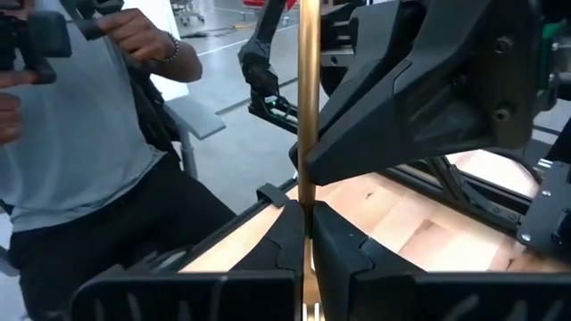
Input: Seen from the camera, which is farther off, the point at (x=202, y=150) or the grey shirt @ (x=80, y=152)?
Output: The more distant is the point at (x=202, y=150).
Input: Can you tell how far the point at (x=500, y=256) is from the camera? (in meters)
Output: Depth: 0.366 meters.
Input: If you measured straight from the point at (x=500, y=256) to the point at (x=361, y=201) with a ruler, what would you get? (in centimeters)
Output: That's roughly 18.9 centimeters.
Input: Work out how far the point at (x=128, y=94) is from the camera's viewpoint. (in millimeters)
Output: About 679 millimeters.
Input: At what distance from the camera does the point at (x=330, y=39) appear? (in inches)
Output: That's 7.0 inches.
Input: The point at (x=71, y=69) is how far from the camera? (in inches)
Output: 21.1 inches from the camera.
